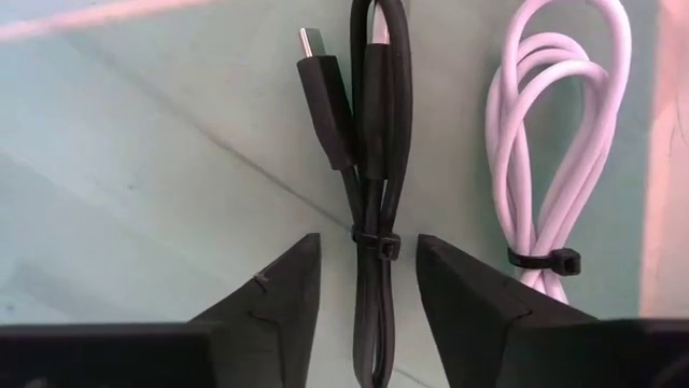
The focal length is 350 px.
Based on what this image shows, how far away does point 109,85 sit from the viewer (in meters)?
0.098

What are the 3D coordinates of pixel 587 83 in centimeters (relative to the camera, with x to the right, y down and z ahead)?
(6.0, -2.6, 8.6)

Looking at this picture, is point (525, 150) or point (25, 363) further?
point (525, 150)

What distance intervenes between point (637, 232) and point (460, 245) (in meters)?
0.053

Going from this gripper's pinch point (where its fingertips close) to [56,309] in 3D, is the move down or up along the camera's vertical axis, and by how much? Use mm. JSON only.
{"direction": "down", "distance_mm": 23}

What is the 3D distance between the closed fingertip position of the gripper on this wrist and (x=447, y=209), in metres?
0.025

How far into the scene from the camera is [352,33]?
88 millimetres

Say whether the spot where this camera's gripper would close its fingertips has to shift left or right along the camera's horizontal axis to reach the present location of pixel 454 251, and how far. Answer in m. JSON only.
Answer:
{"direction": "right", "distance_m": 0.018}

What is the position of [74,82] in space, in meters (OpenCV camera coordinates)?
(-0.076, -0.031, 0.098)

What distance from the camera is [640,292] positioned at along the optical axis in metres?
0.109

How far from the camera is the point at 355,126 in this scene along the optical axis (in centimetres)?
9.2

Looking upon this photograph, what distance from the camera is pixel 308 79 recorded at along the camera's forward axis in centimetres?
8.7

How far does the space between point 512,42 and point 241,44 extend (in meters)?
0.069

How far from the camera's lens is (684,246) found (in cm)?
10.4

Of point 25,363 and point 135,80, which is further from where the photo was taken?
point 135,80

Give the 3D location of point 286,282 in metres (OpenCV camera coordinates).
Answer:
(-0.011, 0.019, 0.072)

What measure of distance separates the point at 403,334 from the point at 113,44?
0.402 feet

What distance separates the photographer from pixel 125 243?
0.367ft

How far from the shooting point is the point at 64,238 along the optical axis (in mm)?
112

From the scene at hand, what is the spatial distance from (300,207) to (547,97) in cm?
7.5

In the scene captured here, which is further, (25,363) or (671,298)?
(671,298)

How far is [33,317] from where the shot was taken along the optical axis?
0.398 feet

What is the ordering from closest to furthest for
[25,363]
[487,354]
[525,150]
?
[25,363]
[487,354]
[525,150]

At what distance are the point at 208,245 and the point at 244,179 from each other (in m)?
0.025

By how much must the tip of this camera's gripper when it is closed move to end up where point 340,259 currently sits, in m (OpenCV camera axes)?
(-0.011, 0.003, 0.001)

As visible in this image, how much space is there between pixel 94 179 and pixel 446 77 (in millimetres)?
108

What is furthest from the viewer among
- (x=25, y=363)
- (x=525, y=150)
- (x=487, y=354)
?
(x=525, y=150)
